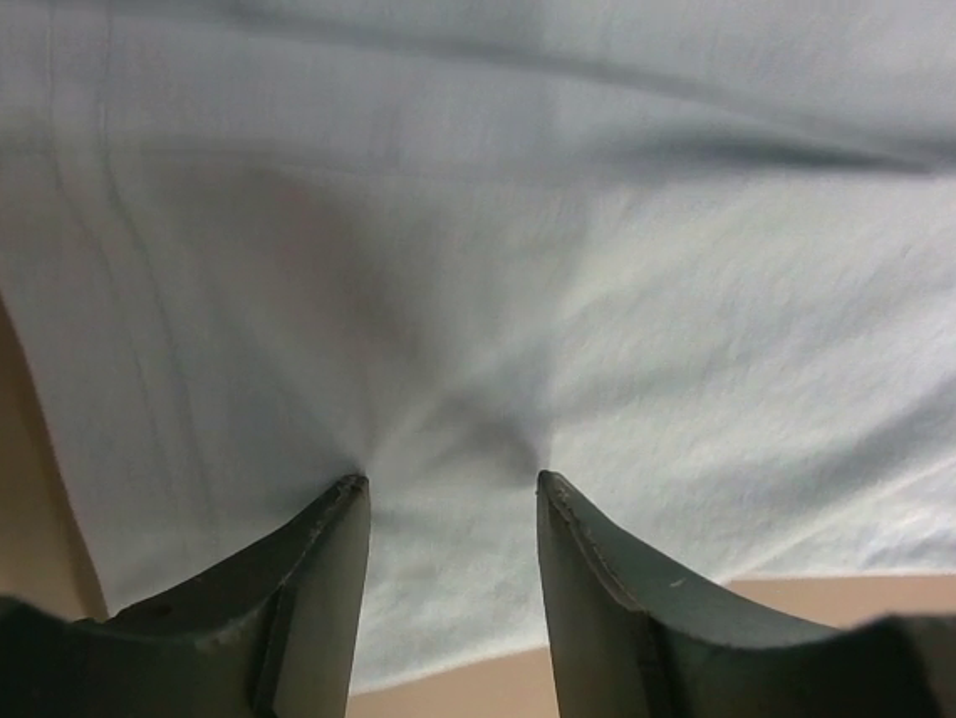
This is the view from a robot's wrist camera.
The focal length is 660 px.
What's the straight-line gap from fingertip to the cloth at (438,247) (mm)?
Approx. 56mm
